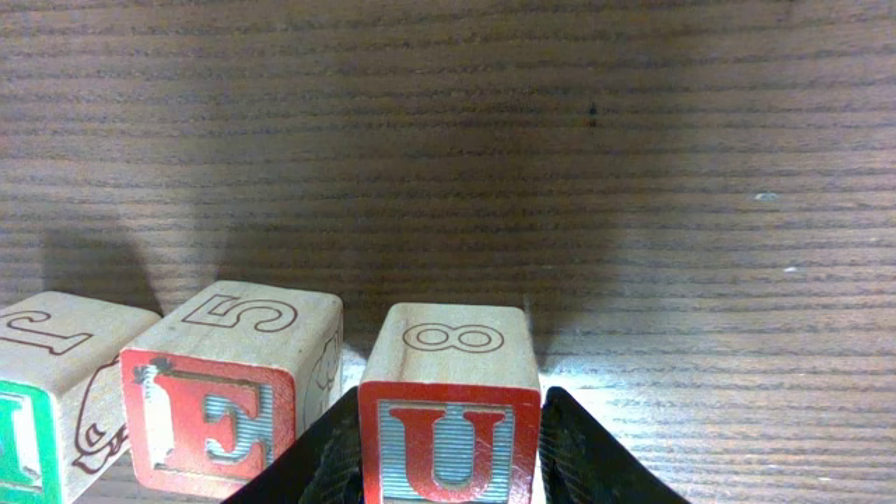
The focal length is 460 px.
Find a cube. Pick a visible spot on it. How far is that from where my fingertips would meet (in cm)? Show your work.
Where the fingertips would meet: pixel (447, 413), depth: about 9.5 cm
Cube: pixel (450, 394), depth: about 7.3 cm
Forward = object depth - fingertip depth = 7.3 - 9.5 = -2.2 cm
Right of the fingertips: about 0.1 cm
Down from the fingertips: about -1.1 cm
Total distance = sqrt(forward^2 + right^2 + down^2) = sqrt((-2.2)^2 + 0.1^2 + (-1.1)^2) = 2.5 cm
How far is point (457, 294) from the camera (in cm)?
10.0
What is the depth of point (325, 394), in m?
0.094
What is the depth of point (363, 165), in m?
0.092
